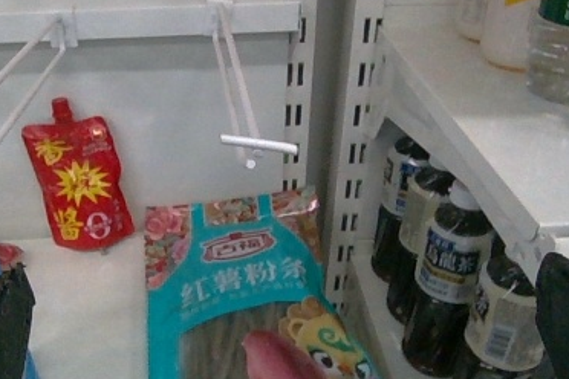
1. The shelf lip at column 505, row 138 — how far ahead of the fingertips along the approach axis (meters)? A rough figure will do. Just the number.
0.29
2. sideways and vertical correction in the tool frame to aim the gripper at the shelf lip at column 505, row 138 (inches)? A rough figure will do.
right by 7 / down by 5
